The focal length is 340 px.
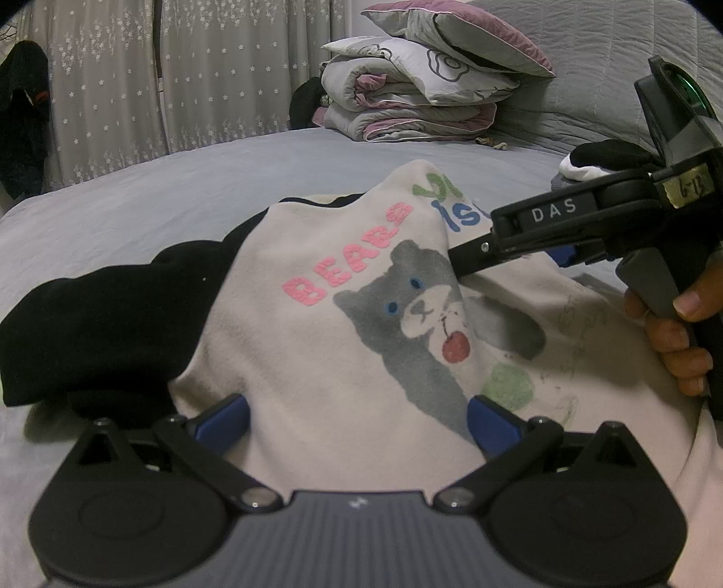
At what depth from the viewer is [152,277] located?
15.0cm

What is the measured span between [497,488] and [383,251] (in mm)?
164

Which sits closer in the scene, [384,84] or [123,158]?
[384,84]

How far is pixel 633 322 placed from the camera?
0.16m

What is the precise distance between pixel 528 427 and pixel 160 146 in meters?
2.43

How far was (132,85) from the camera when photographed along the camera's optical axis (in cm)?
139.2

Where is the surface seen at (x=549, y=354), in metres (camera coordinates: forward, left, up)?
(0.159, -0.102, -0.020)

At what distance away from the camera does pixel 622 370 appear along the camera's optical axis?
144 millimetres

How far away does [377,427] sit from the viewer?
0.433 ft

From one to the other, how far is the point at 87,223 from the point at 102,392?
51.2 cm

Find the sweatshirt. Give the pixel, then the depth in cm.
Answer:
[326, 344], 16.3 cm

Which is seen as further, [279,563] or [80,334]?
[80,334]

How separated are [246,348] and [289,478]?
2.47 inches

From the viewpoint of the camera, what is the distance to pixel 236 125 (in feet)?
6.18

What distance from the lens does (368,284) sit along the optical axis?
189 millimetres

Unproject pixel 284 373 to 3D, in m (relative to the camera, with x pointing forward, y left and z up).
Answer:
(0.149, 0.033, -0.025)

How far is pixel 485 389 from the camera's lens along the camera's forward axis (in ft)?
0.48

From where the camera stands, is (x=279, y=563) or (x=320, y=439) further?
(x=320, y=439)
